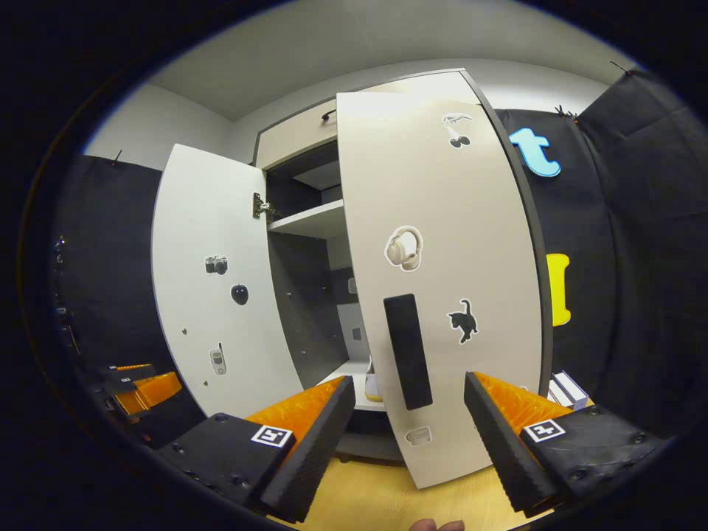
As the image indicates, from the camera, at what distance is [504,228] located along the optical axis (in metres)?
0.274

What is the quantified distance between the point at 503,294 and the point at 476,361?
0.360 ft

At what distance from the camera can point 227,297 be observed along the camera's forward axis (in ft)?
1.193

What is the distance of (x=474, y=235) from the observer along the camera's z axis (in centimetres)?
27.2

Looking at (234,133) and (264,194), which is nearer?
(264,194)

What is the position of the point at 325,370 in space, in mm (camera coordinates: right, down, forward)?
(-88, 315, 578)

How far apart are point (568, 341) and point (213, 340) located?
1142 millimetres

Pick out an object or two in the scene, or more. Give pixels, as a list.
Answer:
- wooden floor (372, 501)

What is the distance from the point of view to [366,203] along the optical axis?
0.263 metres

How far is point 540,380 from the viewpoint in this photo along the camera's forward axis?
0.827 feet

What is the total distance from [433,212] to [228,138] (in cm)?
181.5

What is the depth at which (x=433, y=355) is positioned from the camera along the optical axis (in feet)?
0.846

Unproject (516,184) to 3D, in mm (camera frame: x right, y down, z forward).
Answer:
(240, -146, 280)

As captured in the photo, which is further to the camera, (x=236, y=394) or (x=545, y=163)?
(x=545, y=163)

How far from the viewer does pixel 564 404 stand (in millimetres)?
277

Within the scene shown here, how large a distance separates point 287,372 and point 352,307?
335 mm

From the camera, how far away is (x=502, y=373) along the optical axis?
259mm

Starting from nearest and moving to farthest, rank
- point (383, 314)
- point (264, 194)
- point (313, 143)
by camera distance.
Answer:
point (383, 314) → point (313, 143) → point (264, 194)
